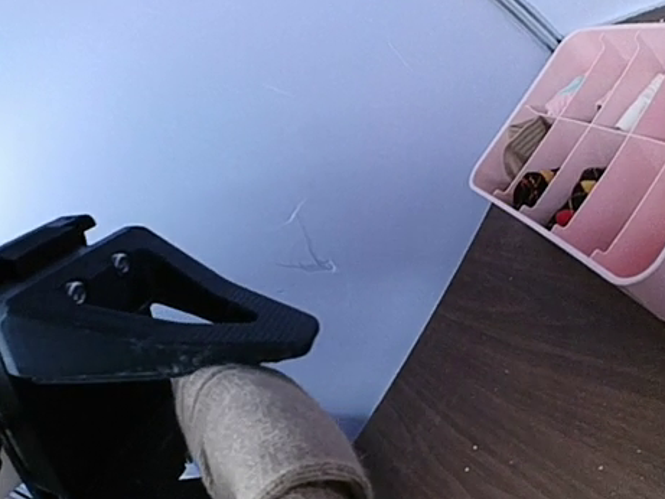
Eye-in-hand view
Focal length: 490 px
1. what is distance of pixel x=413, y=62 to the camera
About 65.5 centimetres.
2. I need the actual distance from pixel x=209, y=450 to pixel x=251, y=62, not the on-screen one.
About 58.3 centimetres.
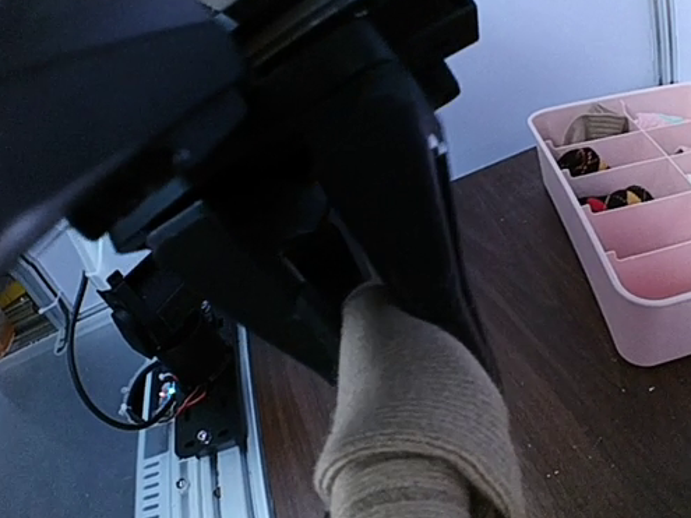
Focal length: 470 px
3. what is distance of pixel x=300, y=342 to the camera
About 10.0 centimetres.
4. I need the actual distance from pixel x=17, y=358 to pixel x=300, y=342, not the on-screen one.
About 72.4 centimetres.
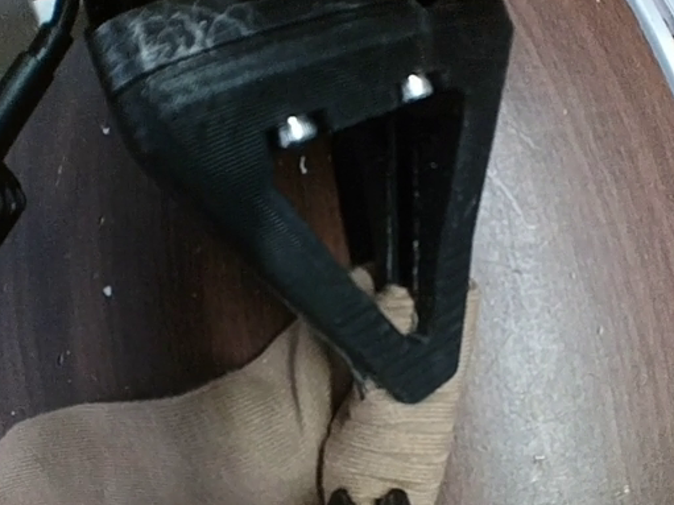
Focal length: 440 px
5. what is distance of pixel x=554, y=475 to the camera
About 10.3 centimetres.
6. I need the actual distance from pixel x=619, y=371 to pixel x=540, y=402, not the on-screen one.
About 2.7 centimetres.
